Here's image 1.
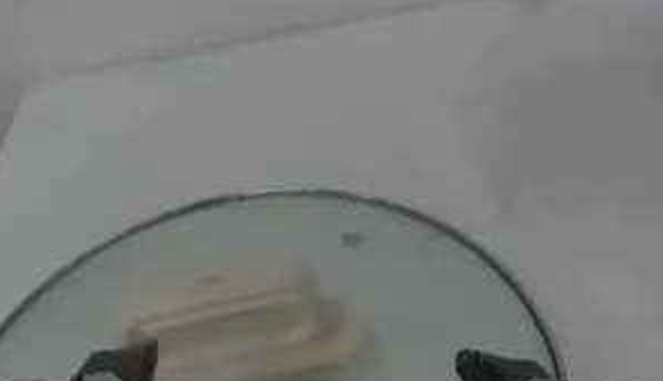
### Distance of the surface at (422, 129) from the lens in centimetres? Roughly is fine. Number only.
49

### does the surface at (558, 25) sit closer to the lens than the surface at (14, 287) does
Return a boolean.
false

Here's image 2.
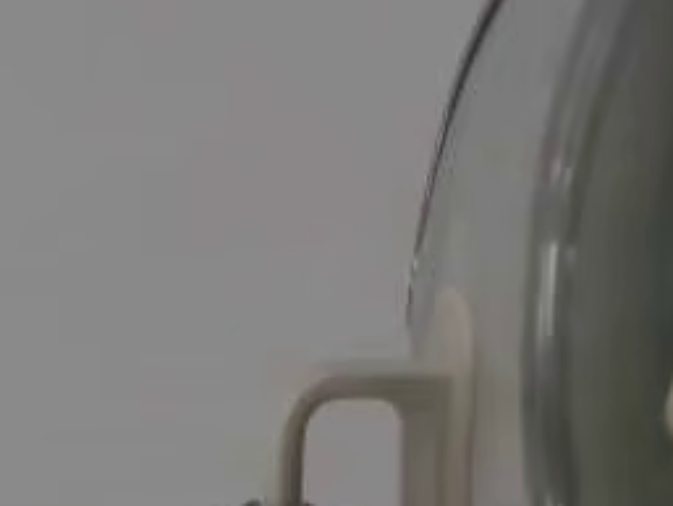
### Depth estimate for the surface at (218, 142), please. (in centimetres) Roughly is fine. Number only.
50

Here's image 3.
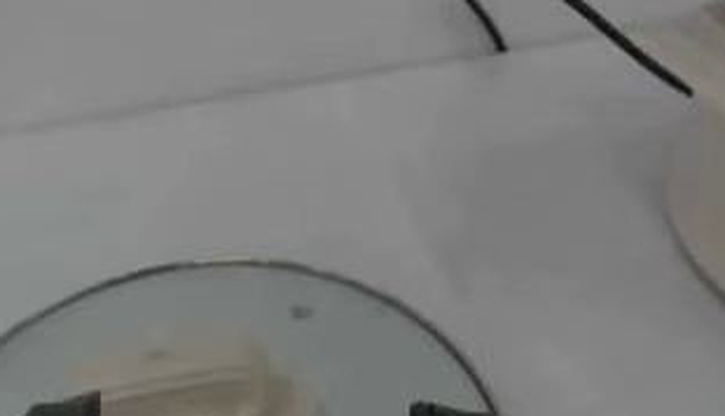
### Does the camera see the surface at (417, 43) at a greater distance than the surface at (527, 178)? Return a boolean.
true

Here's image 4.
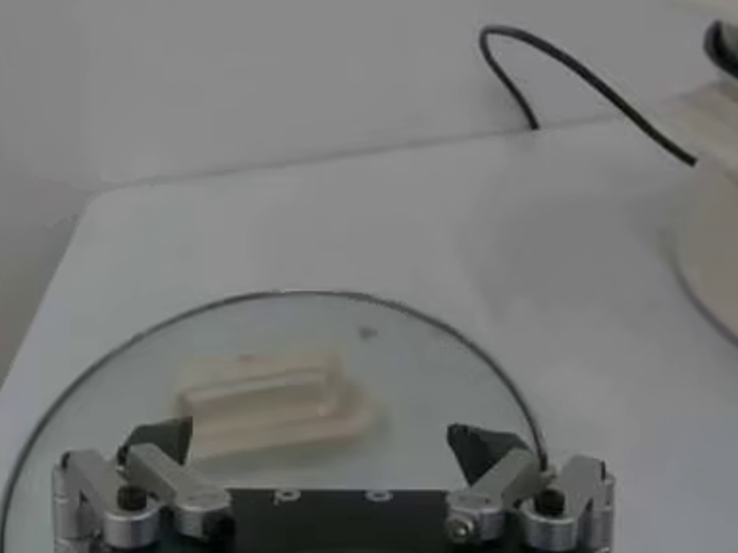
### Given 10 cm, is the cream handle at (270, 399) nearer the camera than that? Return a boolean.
false

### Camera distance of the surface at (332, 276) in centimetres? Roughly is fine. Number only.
47

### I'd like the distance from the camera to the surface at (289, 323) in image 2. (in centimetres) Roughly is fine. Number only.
51

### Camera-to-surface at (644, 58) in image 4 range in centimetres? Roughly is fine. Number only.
65

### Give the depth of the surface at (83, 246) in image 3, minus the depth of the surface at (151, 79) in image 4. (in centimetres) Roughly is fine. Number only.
-10

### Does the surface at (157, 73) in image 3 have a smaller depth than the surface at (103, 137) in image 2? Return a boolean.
false

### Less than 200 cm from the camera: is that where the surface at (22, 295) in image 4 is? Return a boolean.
true

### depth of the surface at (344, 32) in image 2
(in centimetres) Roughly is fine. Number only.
51

